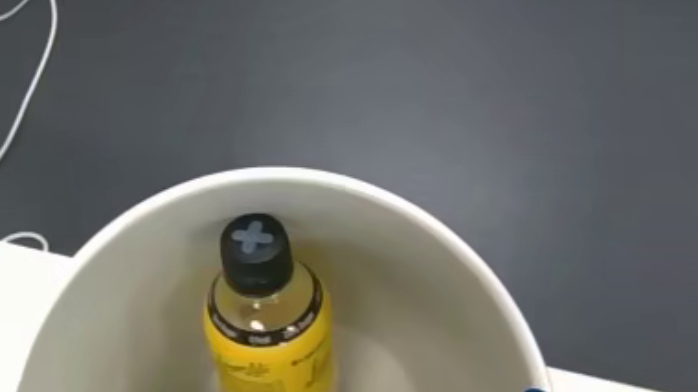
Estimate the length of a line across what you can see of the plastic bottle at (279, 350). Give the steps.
Real size ≈ 5.7 cm
Opposite edges: (212, 358), (330, 345)
Apparent size = √((330 - 212)² + (358 - 345)²) = 119 px
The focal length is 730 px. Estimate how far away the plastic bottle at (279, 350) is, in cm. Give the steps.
Distance = focal length · real size / apparent size = 730 · 5.7 / 119 = 35.0 cm
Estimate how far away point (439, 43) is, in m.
1.310
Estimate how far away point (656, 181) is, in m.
1.172
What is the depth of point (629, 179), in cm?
118.0
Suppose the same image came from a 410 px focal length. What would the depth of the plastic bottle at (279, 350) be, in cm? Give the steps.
Distance = focal length · real size / apparent size = 410 · 5.7 / 119 = 19.6 cm
